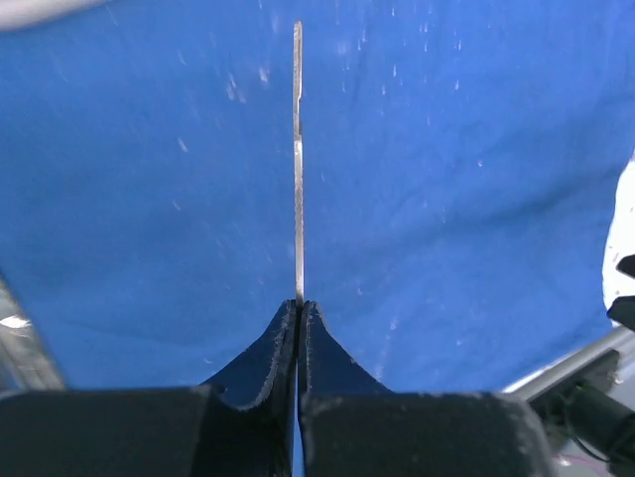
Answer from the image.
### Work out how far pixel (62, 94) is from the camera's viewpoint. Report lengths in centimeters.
Approx. 16.2 centimeters

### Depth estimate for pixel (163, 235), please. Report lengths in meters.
Approx. 0.197 meters

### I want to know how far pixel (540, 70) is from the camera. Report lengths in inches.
Approx. 11.3 inches

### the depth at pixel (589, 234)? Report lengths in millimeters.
Approx. 389 millimeters

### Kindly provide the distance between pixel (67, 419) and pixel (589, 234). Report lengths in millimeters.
Approx. 462 millimeters

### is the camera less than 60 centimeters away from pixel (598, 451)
Yes

